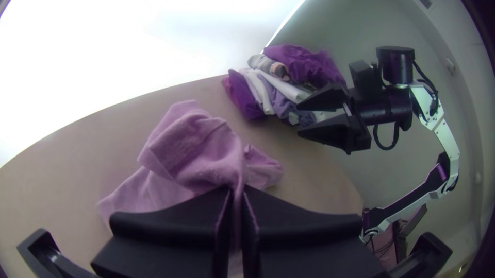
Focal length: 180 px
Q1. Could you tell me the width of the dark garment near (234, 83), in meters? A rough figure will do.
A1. My estimate is 0.06 m.

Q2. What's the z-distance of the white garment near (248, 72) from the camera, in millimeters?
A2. Depth: 489 mm.

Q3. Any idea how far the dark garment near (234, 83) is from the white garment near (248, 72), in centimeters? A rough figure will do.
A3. I'd say 5 cm.

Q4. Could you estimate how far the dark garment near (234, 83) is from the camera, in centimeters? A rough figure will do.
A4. The camera is 48 cm from the dark garment near (234, 83).

